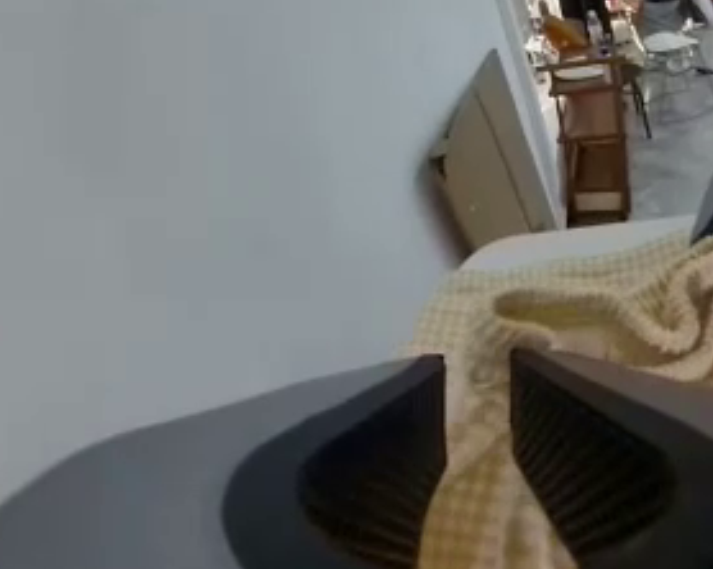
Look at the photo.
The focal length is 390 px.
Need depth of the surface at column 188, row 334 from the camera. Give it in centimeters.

Roughly 28.9 cm

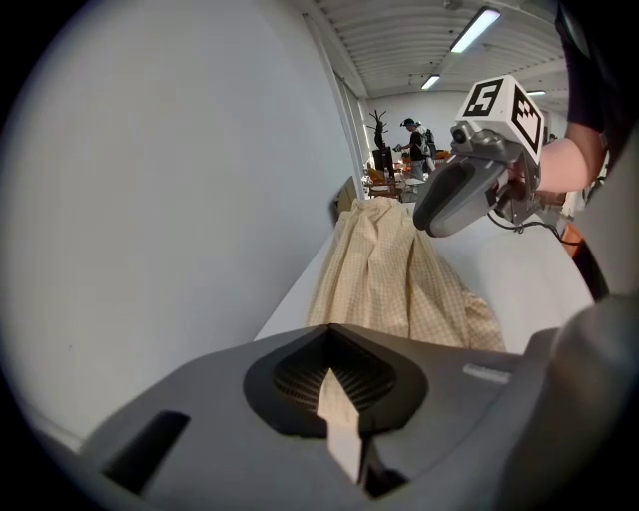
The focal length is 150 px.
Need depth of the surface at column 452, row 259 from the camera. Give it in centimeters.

Roughly 22.9 cm

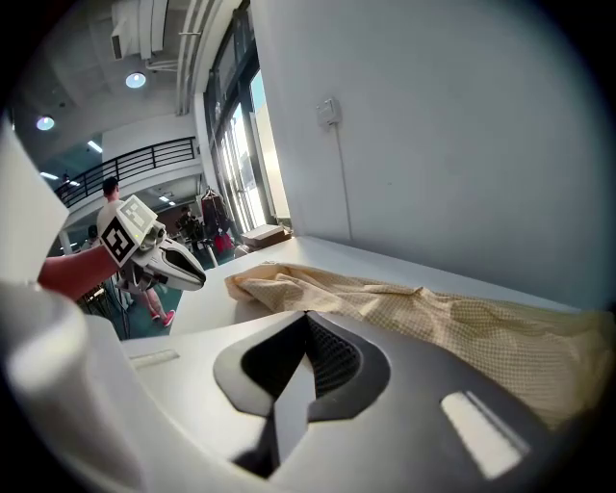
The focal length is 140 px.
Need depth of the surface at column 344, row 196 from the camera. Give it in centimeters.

Roughly 53.3 cm

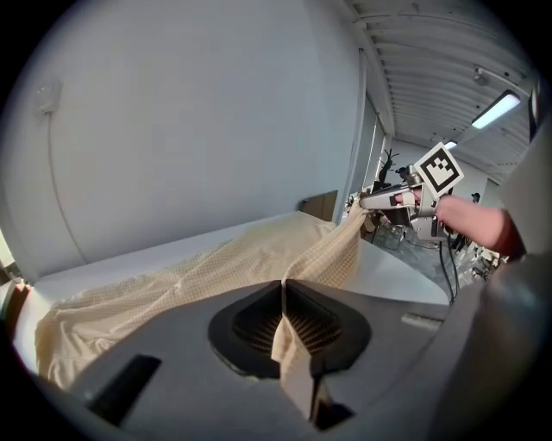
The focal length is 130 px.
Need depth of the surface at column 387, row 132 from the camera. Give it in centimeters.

Roughly 282.4 cm

